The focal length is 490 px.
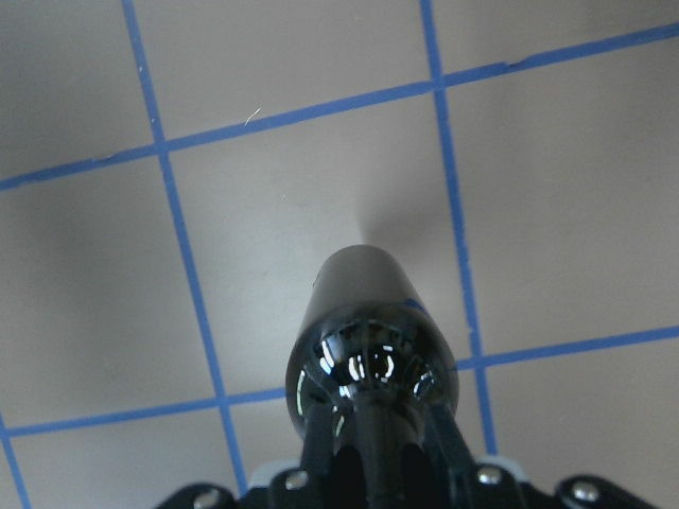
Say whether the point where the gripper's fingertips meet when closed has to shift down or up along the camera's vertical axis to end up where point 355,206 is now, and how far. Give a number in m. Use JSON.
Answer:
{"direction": "up", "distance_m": 0.099}

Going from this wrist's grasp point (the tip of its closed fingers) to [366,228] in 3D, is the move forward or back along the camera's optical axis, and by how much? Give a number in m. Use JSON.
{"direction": "forward", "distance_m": 0.264}

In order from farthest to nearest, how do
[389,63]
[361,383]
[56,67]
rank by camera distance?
[56,67]
[389,63]
[361,383]

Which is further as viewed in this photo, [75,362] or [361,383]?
[75,362]

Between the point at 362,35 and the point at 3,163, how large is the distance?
1.126ft

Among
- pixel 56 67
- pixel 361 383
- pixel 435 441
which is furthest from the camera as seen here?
pixel 56 67

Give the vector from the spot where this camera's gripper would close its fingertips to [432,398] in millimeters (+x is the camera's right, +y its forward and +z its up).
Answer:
(20, 14, 8)

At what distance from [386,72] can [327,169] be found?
0.092 metres

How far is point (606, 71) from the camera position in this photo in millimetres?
382

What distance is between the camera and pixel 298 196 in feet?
1.392

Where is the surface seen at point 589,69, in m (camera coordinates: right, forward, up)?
(0.191, 0.383, 0.143)

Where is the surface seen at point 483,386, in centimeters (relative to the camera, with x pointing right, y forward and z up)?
(12.3, 43.8, -12.1)

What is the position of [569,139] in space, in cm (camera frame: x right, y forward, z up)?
(18.0, 39.4, 9.0)

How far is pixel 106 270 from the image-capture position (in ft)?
1.491

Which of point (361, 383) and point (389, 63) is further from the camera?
point (389, 63)

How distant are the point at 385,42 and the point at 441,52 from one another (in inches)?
1.80

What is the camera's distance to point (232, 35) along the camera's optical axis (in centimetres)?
40.6

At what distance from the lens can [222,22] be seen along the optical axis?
1.328 feet

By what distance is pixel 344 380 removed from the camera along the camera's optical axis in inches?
6.61

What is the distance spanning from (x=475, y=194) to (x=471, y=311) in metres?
0.101

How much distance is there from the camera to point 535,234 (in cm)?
41.0

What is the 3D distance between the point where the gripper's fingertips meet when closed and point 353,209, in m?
0.279

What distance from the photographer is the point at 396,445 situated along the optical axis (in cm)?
13.3

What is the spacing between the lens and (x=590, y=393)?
0.429m

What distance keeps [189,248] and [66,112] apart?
0.526 ft

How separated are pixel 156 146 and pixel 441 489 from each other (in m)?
0.389

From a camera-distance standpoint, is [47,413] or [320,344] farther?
[47,413]
